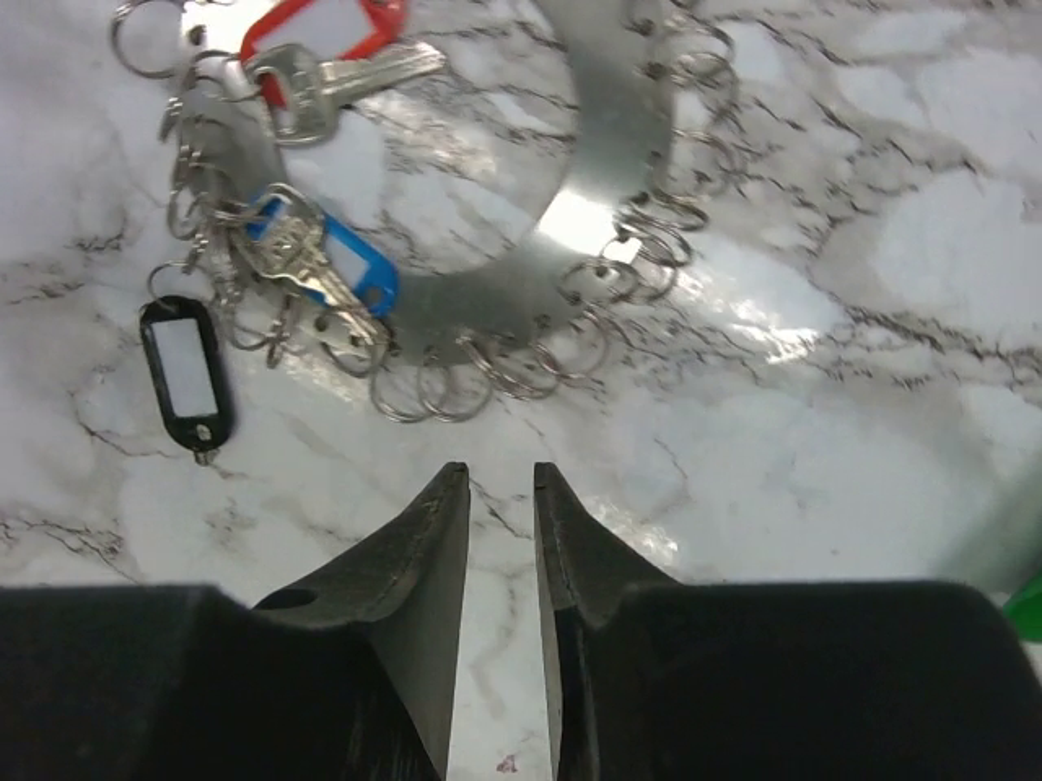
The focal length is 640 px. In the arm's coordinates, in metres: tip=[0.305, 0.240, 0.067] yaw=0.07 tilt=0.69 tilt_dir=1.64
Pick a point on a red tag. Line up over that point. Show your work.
Red tag: pixel (334, 28)
Where the gripper would land: (506, 427)
Error right in the picture ≈ -0.045 m
Error up in the picture ≈ 0.114 m
Picture right, in the arm's axes = (cos(yaw), sin(yaw)) = (cos(0.07), sin(0.07)) = (0.998, 0.070)
Picture up, in the arm's axes = (-sin(yaw), cos(yaw)) = (-0.070, 0.998)
Move = error right * picture right + error up * picture up = -0.045 * (0.998, 0.070) + 0.114 * (-0.070, 0.998) = (-0.053, 0.111) m
Goal = tip + move = (0.305, 0.240) + (-0.053, 0.111) = (0.252, 0.351) m
Length of the move = sqrt((-0.053)^2 + 0.111^2) = 0.123 m
Lined up before the move (within 0.02 m)? 0.123 >= 0.02, so no
